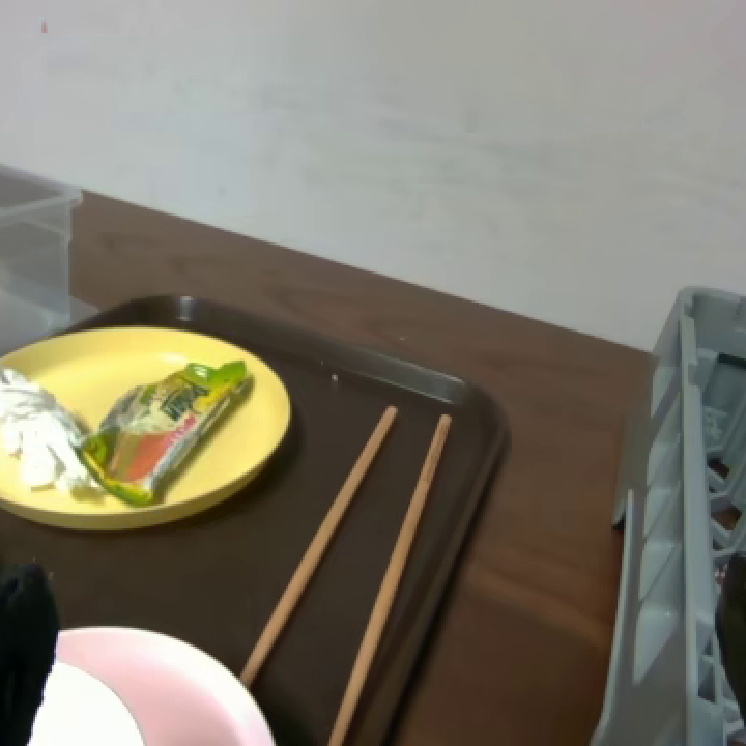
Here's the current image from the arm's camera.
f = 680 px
The gripper backs away from the brown serving tray seen at x=183, y=579 by moving to the right.
The brown serving tray seen at x=183, y=579 is the target; the vertical direction the snack wrapper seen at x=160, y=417 needs to travel in the image is down.
Direction to move the gripper sideways, toward the snack wrapper: left.
